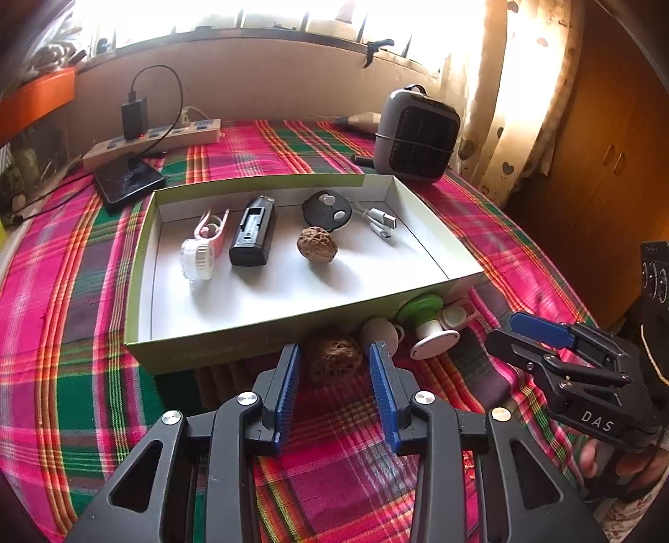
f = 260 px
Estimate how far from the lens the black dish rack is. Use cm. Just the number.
Not in view.
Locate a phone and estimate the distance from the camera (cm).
column 128, row 182, 21.5 cm
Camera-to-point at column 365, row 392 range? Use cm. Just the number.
13.9
